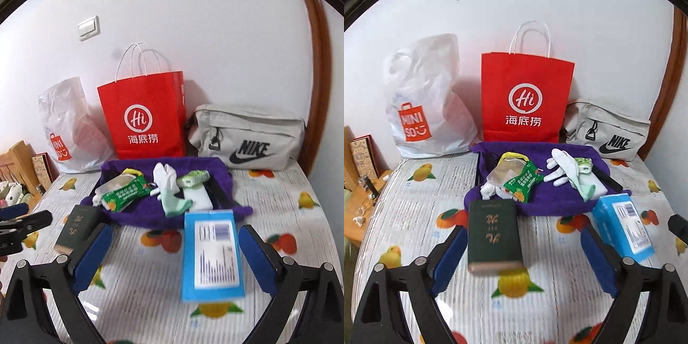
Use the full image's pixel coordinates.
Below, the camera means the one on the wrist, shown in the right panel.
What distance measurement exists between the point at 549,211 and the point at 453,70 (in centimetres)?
37.0

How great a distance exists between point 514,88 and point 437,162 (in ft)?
0.924

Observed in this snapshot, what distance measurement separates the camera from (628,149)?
47.0 cm

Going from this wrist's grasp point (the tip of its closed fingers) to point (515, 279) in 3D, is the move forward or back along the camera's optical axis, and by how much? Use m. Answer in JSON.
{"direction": "forward", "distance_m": 0.102}

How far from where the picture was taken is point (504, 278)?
0.229 meters

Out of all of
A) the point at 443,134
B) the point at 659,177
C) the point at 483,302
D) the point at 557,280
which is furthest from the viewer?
the point at 659,177

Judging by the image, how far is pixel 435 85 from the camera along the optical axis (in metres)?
0.282

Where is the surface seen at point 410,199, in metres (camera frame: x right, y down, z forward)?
(-0.249, 0.061, 0.322)

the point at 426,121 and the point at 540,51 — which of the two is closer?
the point at 426,121

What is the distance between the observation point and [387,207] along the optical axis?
29.5cm

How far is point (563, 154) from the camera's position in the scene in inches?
14.10

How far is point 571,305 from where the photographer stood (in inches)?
7.59

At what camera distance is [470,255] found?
0.658 ft

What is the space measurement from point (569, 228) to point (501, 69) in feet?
1.284

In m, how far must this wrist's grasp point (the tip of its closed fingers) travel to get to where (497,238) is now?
0.113

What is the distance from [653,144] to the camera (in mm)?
568

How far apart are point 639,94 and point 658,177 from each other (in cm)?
38.9

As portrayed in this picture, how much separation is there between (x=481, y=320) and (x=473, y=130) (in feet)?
1.479

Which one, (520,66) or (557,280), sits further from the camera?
(520,66)

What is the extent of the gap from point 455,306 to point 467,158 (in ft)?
1.193

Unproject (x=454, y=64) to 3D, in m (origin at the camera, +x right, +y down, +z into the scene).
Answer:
(-0.140, -0.244, 0.290)

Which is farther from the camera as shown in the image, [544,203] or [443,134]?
[443,134]

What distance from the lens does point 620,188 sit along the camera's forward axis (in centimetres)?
33.3

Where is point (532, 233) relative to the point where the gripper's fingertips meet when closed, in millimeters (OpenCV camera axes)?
(25, 74, 169)

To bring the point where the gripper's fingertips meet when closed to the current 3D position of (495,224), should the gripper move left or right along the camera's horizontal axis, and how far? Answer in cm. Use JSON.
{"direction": "left", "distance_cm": 3.9}

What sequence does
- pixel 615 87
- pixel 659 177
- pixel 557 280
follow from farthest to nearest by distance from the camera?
pixel 659 177
pixel 615 87
pixel 557 280

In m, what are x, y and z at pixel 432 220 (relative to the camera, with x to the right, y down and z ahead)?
(-0.173, 0.096, 0.295)
